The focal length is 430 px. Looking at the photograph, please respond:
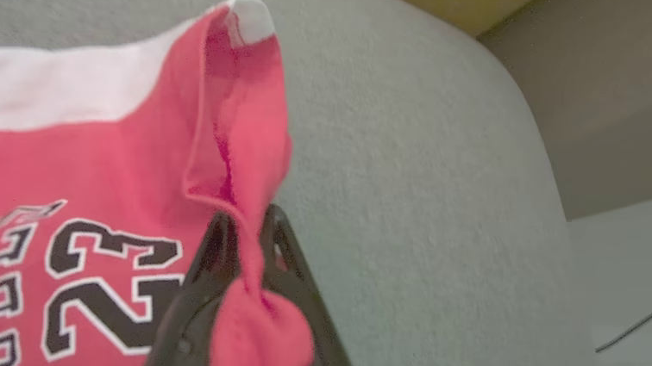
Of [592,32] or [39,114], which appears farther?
[592,32]

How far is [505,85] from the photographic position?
0.396 metres

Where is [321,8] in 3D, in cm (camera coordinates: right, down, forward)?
(-0.4, -12.2, 30.1)

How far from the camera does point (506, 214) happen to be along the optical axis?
309mm

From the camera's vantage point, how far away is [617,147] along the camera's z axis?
511 mm

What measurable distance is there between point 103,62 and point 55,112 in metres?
0.035

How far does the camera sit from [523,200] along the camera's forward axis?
327 mm

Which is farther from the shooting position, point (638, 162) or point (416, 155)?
point (638, 162)

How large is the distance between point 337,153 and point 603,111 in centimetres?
39.6

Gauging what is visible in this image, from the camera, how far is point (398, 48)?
329 millimetres

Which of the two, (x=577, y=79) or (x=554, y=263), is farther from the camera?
(x=577, y=79)

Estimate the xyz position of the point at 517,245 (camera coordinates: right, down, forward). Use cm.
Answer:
(12.0, 4.1, 30.1)

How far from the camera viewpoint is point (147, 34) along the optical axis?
0.216 metres

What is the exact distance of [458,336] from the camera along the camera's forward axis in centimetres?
24.5

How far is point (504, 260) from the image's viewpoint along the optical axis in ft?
0.947

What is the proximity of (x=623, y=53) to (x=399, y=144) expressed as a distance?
0.362 metres

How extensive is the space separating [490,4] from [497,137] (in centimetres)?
19.7

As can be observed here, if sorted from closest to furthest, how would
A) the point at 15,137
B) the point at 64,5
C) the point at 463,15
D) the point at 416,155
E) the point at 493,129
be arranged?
the point at 15,137, the point at 64,5, the point at 416,155, the point at 493,129, the point at 463,15

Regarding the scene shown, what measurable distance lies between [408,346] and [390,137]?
0.124m

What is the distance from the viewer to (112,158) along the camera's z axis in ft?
0.554

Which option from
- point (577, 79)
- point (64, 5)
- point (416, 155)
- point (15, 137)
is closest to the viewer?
point (15, 137)

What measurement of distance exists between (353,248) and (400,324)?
1.75 inches

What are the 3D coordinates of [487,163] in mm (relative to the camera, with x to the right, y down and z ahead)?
(110, -14, 322)
